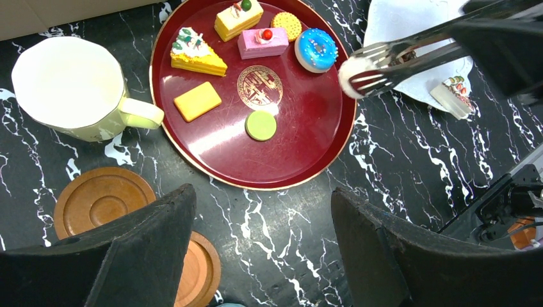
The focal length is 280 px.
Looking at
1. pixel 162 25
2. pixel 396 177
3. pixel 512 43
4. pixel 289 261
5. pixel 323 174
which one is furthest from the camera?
pixel 396 177

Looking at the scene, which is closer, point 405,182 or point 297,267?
point 297,267

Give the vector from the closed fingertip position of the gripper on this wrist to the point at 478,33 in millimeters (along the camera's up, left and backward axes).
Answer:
(120, -179, -79)

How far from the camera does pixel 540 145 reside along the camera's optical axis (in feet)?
1.983

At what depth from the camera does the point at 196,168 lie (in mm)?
371

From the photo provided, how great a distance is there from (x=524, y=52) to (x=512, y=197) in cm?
45.2

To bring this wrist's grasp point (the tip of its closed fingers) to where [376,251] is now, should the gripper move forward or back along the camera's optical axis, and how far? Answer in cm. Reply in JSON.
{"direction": "back", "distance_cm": 6.1}

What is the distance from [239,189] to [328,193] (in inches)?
5.52

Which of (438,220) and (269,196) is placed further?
(438,220)

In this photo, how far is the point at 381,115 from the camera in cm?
47.9

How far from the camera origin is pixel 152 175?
35.2 cm

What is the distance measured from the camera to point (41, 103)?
0.745 ft

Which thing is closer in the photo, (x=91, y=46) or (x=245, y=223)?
(x=91, y=46)

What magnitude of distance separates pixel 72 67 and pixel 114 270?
9.37 inches

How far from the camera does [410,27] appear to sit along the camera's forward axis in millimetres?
512

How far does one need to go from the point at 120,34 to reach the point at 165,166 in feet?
0.603

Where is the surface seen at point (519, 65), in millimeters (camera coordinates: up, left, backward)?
(74, -205, -222)

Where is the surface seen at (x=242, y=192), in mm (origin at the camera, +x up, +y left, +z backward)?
(-51, 34, -386)

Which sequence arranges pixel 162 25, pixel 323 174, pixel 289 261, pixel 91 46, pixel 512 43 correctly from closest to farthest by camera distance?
pixel 512 43 → pixel 91 46 → pixel 162 25 → pixel 289 261 → pixel 323 174

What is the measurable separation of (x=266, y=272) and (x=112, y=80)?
0.300 meters

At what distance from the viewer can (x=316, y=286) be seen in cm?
40.3

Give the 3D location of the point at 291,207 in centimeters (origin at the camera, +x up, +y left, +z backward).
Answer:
(-7.5, -3.7, -40.6)

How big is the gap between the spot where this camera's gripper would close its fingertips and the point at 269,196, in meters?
0.252

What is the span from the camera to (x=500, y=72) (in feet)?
0.764

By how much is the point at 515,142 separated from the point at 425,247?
0.716m

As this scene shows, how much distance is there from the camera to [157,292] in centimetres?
9.8

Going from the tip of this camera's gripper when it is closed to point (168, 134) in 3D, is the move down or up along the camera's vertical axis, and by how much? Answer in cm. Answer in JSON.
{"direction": "up", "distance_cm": 4.4}
